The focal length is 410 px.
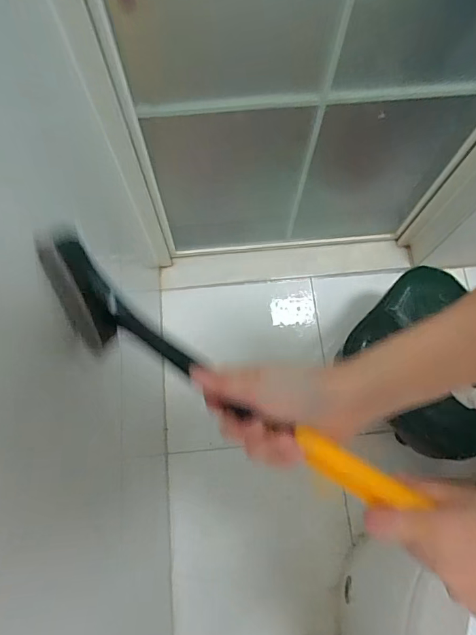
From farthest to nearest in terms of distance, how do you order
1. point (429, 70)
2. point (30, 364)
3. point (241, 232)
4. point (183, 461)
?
1. point (241, 232)
2. point (183, 461)
3. point (30, 364)
4. point (429, 70)

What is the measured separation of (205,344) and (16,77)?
0.682 m

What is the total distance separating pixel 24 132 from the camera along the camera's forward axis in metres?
0.577

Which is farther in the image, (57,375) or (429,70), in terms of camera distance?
(57,375)

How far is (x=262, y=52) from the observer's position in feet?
2.208

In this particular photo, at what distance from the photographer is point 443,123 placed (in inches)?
37.71

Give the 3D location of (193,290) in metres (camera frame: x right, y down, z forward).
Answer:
(-0.112, -0.068, 1.036)

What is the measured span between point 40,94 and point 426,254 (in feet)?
2.719

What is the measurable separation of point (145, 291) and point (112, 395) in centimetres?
26.7

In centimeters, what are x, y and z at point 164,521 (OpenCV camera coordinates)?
(-15.9, 44.0, 89.1)

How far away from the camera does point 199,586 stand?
2.807ft

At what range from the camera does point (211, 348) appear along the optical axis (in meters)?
1.054

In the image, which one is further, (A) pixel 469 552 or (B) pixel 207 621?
(B) pixel 207 621

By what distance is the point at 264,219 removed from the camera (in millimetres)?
1175

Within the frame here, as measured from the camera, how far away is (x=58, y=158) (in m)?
0.636

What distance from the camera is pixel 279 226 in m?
1.193

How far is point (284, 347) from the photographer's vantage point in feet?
3.471

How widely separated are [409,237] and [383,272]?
0.103 m

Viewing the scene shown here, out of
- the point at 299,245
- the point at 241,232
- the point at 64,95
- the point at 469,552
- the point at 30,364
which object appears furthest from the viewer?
the point at 241,232

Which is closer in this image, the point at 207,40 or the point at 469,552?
the point at 469,552

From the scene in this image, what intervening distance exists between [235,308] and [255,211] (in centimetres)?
29.2

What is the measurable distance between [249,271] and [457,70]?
0.573m

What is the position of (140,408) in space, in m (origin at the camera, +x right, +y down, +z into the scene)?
(-0.217, 0.202, 0.916)
